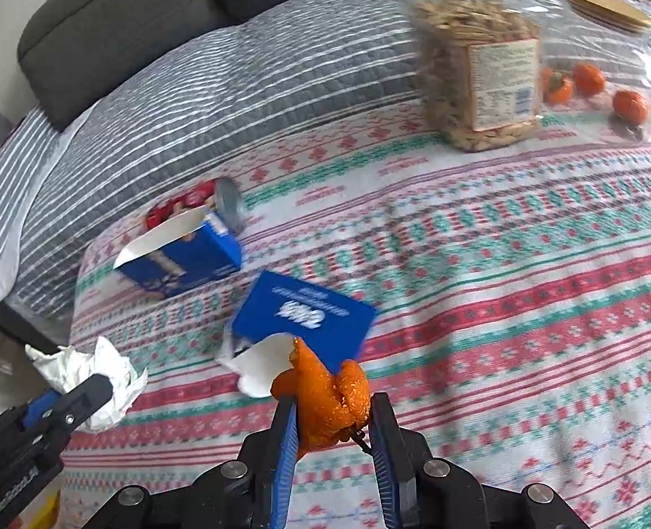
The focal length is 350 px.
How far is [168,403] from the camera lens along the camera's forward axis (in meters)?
0.23

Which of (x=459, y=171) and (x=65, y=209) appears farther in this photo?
(x=65, y=209)

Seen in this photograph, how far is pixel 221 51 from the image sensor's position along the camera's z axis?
522 millimetres

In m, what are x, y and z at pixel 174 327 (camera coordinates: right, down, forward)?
(-0.124, 0.049, 0.261)

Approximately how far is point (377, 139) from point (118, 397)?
0.916 ft

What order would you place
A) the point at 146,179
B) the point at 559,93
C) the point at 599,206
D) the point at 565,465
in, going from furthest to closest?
the point at 146,179 > the point at 559,93 > the point at 599,206 > the point at 565,465

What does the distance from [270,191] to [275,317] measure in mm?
135

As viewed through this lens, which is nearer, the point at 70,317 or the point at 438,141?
the point at 438,141

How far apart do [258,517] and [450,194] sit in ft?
0.75

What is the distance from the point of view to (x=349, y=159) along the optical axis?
0.944ft

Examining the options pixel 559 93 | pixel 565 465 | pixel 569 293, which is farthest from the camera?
pixel 559 93

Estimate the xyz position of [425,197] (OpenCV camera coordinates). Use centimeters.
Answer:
(7.1, -5.0, 24.0)

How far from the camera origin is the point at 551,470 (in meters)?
0.12

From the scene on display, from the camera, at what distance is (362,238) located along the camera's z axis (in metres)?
0.24

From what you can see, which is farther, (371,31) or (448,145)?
(371,31)

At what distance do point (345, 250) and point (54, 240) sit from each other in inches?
18.04

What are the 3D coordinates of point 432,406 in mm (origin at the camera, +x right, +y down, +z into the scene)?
(57, 75, 167)

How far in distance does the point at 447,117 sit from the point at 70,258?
20.83 inches

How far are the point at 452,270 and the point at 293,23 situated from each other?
1.611ft

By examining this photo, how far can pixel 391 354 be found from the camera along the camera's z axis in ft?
0.63

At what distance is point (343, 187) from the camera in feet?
0.90

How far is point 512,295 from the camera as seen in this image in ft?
0.59

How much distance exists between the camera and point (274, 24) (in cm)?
49.1
